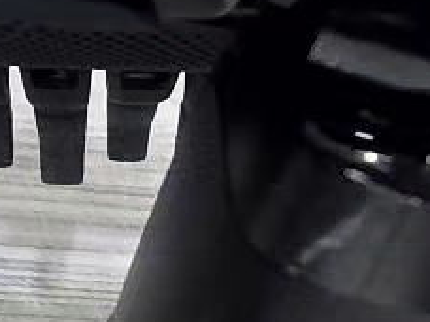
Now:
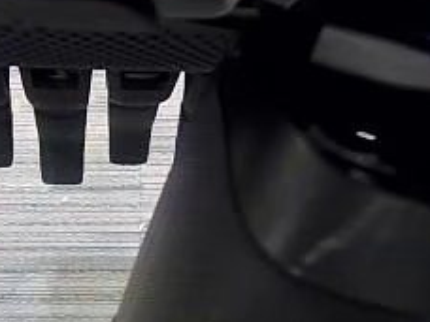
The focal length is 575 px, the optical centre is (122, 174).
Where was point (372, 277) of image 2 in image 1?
on the gripper
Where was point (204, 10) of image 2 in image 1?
on the gripper
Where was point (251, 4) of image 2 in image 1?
on the gripper
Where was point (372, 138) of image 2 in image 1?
on the gripper
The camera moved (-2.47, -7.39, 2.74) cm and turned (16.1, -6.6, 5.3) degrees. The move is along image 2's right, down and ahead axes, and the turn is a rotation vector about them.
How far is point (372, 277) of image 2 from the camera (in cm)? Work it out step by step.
Same point in image 1: it moves with the camera, so can't triangulate
Depth: about 5.5 cm
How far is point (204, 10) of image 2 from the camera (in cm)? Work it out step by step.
Same point in image 1: it moves with the camera, so can't triangulate
Depth: about 6.3 cm
